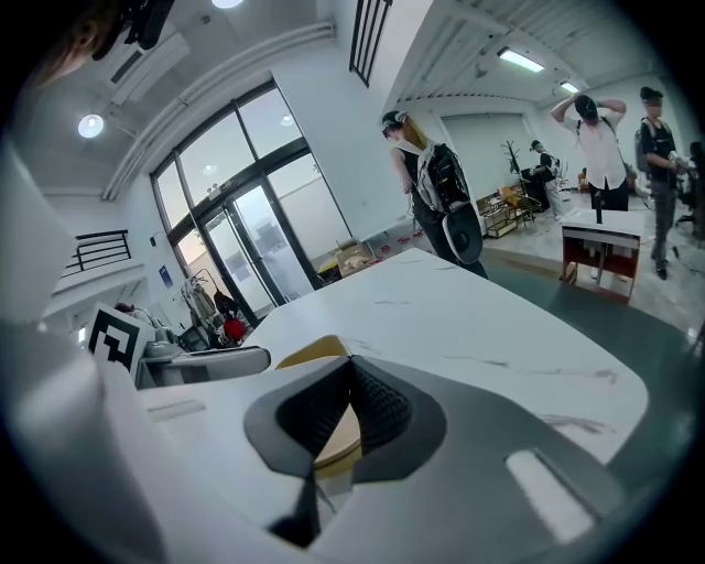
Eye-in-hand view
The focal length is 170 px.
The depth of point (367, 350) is 252 millimeters.
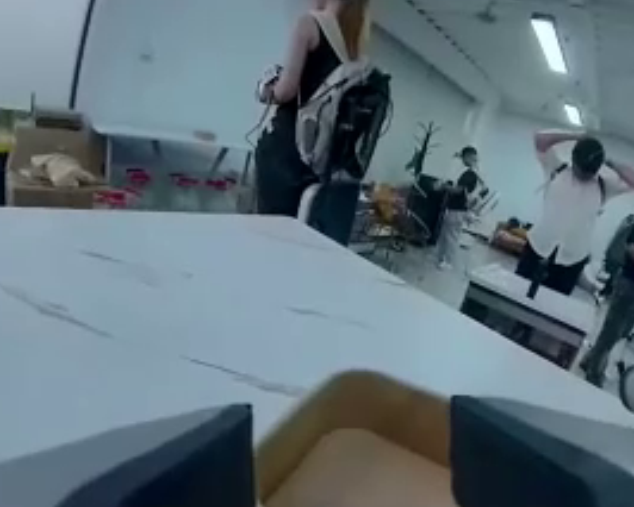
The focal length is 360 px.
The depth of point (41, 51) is 1777 millimeters.
